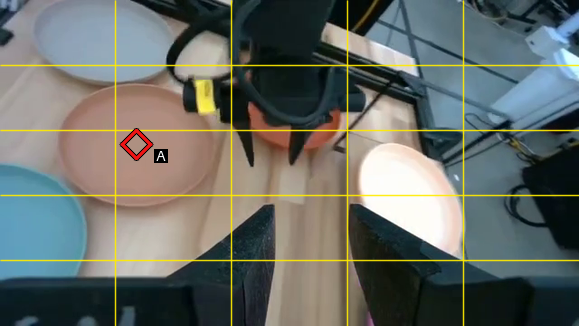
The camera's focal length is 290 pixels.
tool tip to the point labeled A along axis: 28.0 centimeters
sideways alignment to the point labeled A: left by 21.6 centimeters
